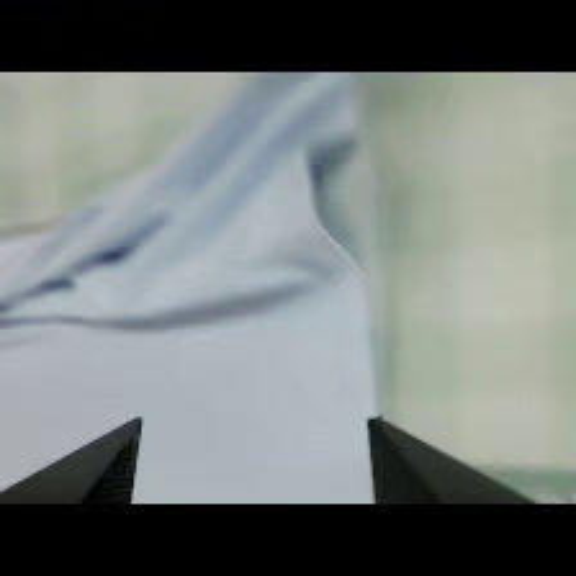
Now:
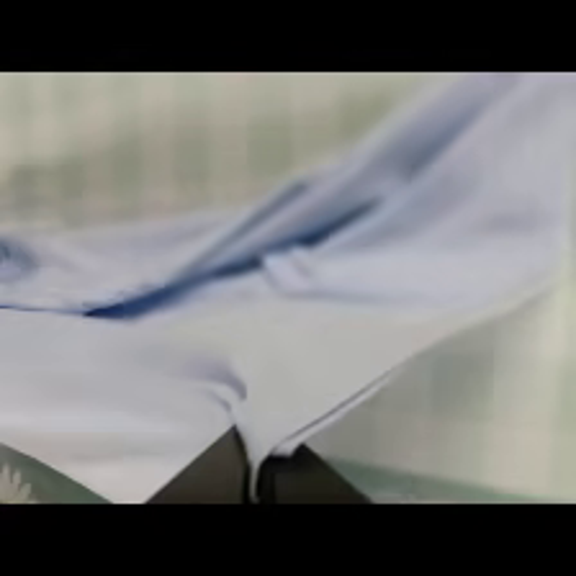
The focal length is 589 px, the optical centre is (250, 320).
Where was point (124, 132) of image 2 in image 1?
out of view
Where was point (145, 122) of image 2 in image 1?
out of view
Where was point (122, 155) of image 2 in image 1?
out of view
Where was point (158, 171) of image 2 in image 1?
out of view
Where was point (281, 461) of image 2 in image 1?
on the gripper
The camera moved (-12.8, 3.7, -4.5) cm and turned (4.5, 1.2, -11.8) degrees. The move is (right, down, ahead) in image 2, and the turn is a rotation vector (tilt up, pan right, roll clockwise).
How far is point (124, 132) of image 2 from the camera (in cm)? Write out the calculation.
Match in image 1: out of view, so can't triangulate
Estimated depth ≈ 50.5 cm
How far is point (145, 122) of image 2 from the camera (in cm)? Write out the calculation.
Match in image 1: out of view, so can't triangulate
Estimated depth ≈ 49.4 cm
